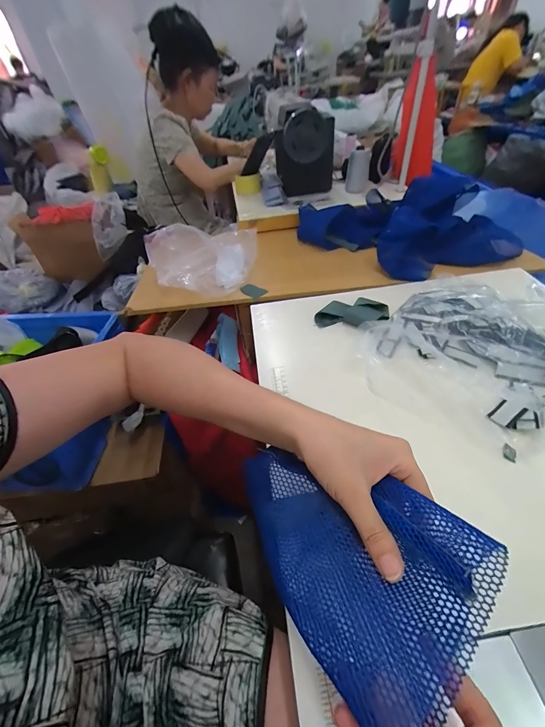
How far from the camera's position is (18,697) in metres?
0.204

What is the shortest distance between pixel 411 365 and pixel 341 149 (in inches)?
37.64

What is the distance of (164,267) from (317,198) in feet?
1.913

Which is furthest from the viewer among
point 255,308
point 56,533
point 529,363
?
point 56,533

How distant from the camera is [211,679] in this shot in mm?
312

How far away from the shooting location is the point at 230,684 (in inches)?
12.00

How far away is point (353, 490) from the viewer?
228mm

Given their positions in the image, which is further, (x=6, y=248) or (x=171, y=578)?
(x=6, y=248)

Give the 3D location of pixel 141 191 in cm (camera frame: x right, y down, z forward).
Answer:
(-52.5, -68.9, 122.8)

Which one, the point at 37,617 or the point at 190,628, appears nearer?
the point at 37,617

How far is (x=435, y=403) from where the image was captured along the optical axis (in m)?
0.396

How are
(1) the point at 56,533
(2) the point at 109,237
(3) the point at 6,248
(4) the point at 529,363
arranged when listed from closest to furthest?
(4) the point at 529,363 < (1) the point at 56,533 < (2) the point at 109,237 < (3) the point at 6,248

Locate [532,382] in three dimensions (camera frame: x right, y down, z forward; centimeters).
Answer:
(33.7, 2.5, 39.7)

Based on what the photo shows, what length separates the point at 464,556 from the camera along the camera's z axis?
0.644 ft

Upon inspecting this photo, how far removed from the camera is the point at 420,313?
49.3 centimetres

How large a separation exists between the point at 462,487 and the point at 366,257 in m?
0.509

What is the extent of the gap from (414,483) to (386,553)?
0.056m

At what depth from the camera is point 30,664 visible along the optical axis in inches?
8.45

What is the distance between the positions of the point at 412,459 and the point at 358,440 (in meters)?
0.044

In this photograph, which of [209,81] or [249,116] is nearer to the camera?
[209,81]

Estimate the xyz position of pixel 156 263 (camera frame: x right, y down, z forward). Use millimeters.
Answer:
(-222, -190, 584)

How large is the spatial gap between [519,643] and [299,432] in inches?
9.33

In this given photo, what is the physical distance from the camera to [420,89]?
76.9 cm
